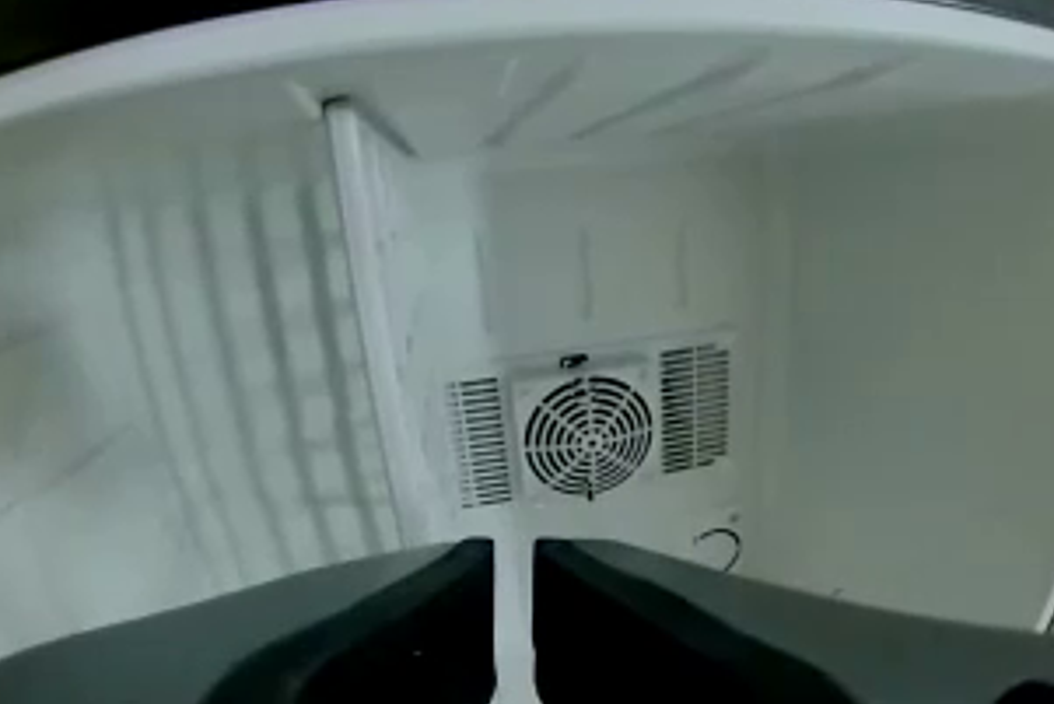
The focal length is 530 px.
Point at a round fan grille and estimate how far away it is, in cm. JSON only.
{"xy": [593, 425], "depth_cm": 31.4}
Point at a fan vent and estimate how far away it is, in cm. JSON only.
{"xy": [695, 373], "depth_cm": 32.6}
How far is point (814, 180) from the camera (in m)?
0.28
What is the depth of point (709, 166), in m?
0.31
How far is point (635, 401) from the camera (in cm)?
31.9
